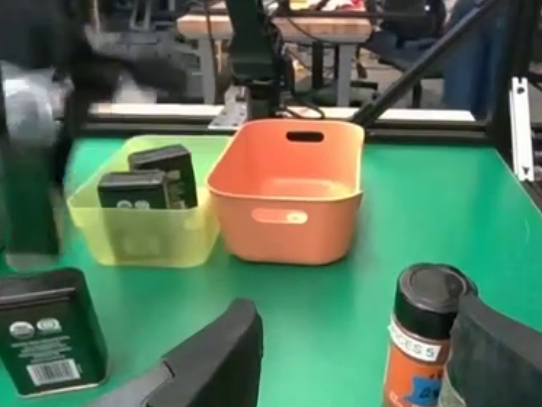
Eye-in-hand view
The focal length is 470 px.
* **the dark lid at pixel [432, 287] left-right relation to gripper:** right
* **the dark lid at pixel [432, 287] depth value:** 0.26 m
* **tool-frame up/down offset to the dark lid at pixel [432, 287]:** 0.06 m down
